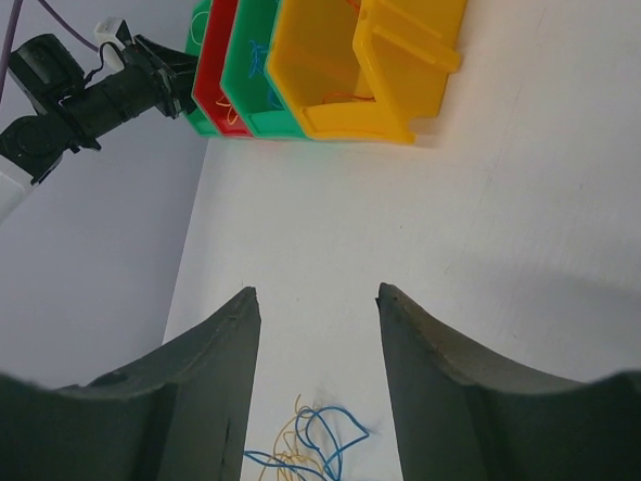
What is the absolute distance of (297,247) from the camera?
0.404 m

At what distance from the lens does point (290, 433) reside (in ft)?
1.192

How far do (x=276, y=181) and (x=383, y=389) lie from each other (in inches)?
10.54

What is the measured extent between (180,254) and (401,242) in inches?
24.73

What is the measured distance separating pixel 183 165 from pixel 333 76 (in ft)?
1.701

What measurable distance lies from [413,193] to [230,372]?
0.209 metres

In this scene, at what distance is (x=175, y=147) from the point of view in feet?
2.510

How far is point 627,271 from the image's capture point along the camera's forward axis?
0.556 ft

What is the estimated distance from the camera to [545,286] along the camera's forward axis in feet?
0.646

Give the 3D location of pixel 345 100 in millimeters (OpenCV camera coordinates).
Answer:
(20, -113, 342)

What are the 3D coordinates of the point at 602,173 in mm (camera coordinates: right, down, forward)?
(124, -29, 183)

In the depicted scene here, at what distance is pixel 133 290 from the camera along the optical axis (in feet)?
2.606

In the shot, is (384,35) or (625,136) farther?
(384,35)

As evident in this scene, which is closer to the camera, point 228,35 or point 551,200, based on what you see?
point 551,200

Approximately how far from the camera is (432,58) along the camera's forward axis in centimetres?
23.9

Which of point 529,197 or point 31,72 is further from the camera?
point 31,72

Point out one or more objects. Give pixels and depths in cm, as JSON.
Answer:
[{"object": "bins", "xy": [328, 59], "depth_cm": 32.9}]

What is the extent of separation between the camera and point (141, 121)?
729 mm
